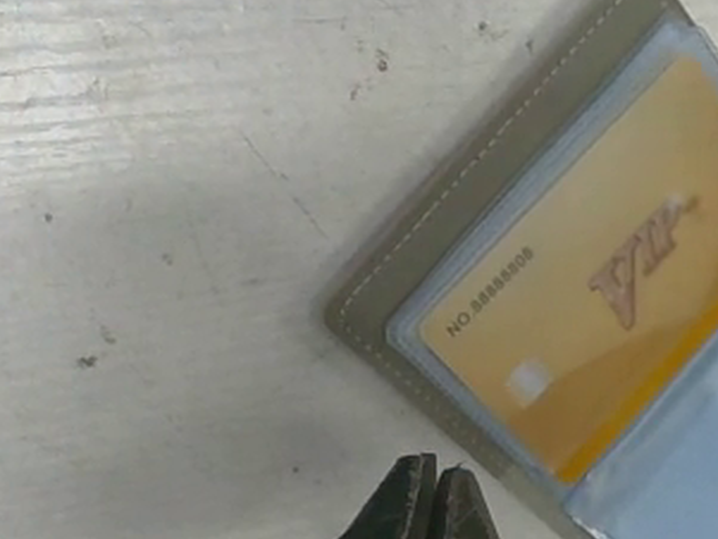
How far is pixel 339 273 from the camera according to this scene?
0.665 ft

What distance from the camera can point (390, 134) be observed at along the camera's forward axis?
0.667 ft

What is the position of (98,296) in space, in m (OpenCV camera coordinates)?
(-0.050, 0.006, 0.191)

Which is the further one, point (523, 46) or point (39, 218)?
point (523, 46)

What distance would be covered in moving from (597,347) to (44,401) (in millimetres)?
116

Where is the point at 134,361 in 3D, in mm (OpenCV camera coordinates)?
(-45, 19, 194)

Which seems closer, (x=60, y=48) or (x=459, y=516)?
(x=459, y=516)

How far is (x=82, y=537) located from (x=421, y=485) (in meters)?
0.095

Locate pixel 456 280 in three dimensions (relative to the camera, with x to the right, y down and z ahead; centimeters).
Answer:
(2.1, 0.2, 20.1)

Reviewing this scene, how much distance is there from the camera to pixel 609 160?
20.4 cm

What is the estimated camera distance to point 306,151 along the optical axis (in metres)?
0.199

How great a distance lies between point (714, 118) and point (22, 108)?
0.471ft

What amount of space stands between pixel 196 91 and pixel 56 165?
30 mm

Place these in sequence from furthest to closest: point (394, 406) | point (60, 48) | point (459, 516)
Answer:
point (394, 406) → point (60, 48) → point (459, 516)

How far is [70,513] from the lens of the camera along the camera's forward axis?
19.3cm

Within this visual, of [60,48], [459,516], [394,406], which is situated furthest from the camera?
[394,406]

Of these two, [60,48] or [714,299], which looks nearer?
[60,48]

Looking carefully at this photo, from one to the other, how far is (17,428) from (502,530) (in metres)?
0.109

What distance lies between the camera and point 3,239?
0.186 m

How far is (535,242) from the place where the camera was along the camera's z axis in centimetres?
20.3

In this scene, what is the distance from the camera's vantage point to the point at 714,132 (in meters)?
0.209

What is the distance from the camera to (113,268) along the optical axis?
19.2cm

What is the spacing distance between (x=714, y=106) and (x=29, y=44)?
0.142m
